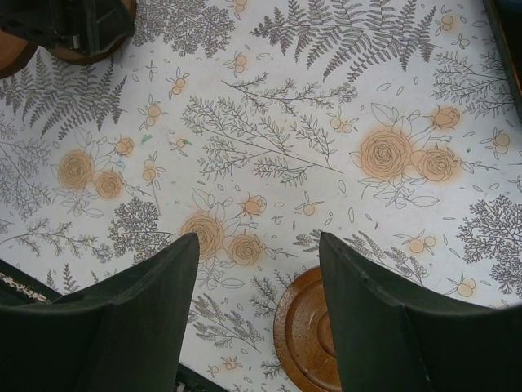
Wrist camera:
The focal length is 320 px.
Would you say the reddish-brown coaster at (303, 340) is left or right of the gripper? Answer in a sentence. -> To grasp the reddish-brown coaster at (303, 340), the jaws have to slide right.
fingers to the dark tray at (504, 20) how far
I need it in inches. A rough figure will do. Answer in a sentence. -> From the fingertips, the distance to the dark tray at (504, 20) comes to 10 inches.
